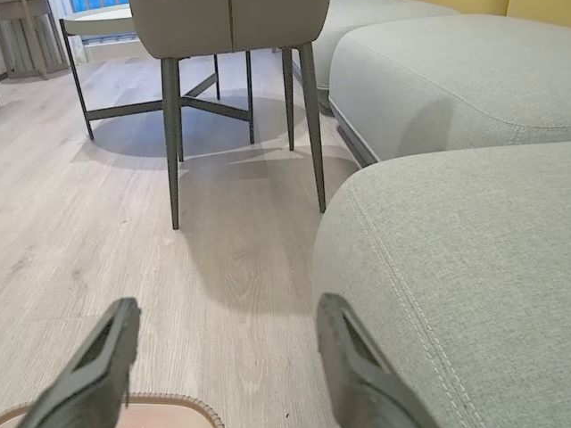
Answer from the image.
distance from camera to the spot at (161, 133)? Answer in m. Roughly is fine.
1.77 m.
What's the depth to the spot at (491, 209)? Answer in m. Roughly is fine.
0.42 m.
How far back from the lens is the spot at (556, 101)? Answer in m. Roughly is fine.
0.72 m.
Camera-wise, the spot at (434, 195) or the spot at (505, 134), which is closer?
The spot at (434, 195).
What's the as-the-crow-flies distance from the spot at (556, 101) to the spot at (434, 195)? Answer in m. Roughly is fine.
0.40 m.
